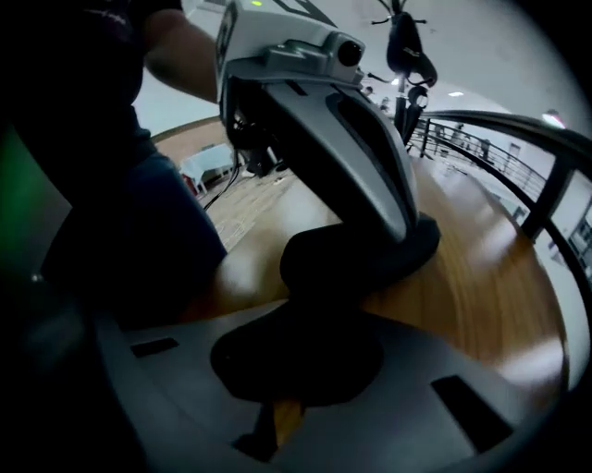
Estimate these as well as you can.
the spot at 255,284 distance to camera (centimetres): 14.3
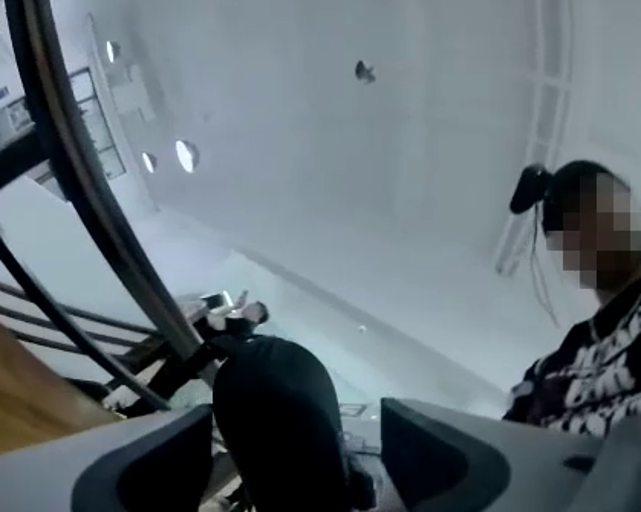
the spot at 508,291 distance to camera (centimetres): 203.5
